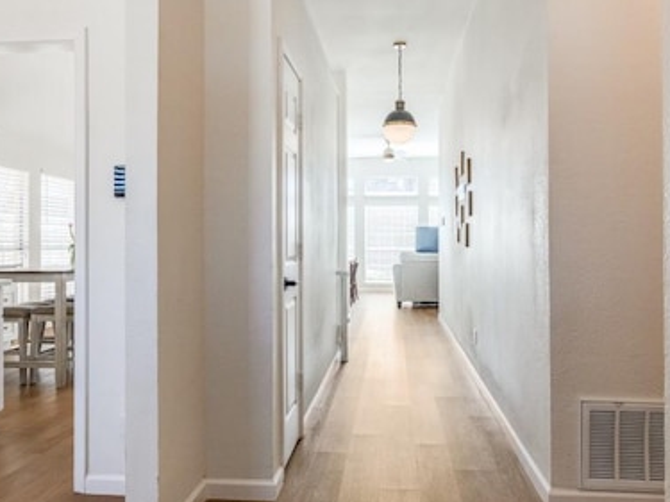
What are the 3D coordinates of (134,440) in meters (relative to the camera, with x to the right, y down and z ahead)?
(-0.72, 0.68, 2.04)

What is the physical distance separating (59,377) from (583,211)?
406 centimetres

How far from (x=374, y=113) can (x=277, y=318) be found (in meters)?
6.02

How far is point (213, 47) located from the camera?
251 centimetres

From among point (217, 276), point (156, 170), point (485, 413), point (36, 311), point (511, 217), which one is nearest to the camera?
point (156, 170)

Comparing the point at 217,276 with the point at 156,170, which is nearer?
the point at 156,170

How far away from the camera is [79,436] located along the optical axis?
2.62 metres

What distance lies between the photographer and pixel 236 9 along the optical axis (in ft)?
8.19

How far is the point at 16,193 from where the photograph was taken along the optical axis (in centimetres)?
624

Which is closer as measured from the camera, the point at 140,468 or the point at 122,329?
the point at 140,468

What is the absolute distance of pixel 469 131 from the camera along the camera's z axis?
4.84m

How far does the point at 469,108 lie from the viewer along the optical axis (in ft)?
15.8

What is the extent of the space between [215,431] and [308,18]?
2692 millimetres

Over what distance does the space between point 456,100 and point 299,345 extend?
3512 mm

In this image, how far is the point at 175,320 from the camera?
222 centimetres

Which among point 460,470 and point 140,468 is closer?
point 140,468

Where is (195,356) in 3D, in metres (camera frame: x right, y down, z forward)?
(-0.60, 0.45, 2.44)

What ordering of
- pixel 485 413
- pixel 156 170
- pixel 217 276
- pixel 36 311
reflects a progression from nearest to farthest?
pixel 156 170
pixel 217 276
pixel 485 413
pixel 36 311

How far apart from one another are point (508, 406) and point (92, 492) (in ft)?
7.32

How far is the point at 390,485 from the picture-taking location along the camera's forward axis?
268 cm

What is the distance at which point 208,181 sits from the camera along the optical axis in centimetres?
252

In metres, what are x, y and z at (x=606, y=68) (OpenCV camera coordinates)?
(1.14, -0.77, 2.34)

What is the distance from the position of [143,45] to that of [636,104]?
1.99 m
